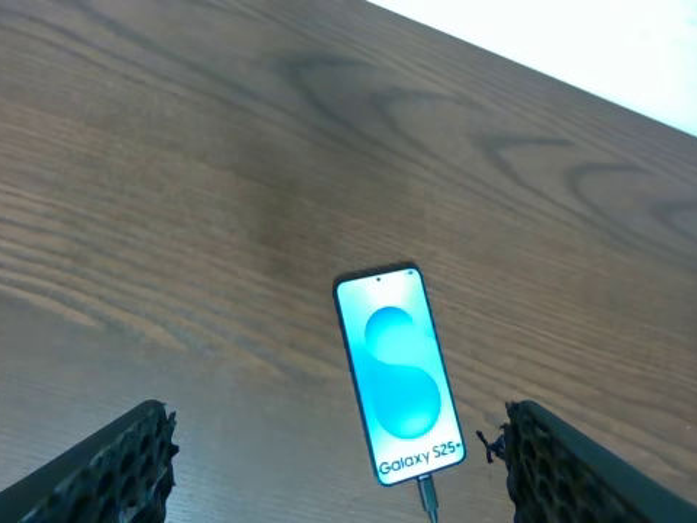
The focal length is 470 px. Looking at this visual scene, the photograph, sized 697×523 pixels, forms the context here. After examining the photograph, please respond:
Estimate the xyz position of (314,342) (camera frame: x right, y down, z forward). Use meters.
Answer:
(-0.027, 0.062, 0.363)

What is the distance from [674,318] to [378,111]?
34.6cm

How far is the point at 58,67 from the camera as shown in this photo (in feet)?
1.17

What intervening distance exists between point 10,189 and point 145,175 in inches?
3.64

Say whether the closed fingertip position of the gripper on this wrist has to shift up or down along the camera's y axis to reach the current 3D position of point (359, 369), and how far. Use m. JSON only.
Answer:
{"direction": "down", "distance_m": 0.048}

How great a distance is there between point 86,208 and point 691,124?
594mm

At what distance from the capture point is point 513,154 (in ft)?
1.48

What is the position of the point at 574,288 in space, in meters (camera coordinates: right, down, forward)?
(0.206, 0.025, 0.436)

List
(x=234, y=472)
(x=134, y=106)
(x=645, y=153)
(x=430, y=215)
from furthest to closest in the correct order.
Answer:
(x=645, y=153)
(x=430, y=215)
(x=134, y=106)
(x=234, y=472)

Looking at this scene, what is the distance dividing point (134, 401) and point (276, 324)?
112 mm

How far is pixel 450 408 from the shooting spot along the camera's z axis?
1.218 feet

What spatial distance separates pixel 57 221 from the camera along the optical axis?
33.3 centimetres

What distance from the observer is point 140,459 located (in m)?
0.09

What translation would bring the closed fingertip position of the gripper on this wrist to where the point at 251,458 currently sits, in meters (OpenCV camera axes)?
(-0.066, 0.107, 0.239)

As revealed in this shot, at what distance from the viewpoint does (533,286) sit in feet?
1.39

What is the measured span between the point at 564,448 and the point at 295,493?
0.30 metres

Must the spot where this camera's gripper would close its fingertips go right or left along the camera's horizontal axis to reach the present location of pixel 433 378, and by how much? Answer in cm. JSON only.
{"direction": "right", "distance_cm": 7.0}

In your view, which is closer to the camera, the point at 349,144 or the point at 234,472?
the point at 234,472

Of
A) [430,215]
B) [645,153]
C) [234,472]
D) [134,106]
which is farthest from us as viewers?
[645,153]

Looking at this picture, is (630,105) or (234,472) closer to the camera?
(234,472)

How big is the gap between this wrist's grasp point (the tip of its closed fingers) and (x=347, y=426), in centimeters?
27.6

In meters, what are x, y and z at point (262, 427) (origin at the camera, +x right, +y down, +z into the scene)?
(-0.063, 0.121, 0.340)

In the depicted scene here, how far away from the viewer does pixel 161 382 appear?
329 millimetres

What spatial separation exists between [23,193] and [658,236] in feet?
1.84

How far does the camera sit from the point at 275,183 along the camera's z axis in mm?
382

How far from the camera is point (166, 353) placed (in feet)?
1.09

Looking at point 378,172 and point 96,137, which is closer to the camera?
point 96,137
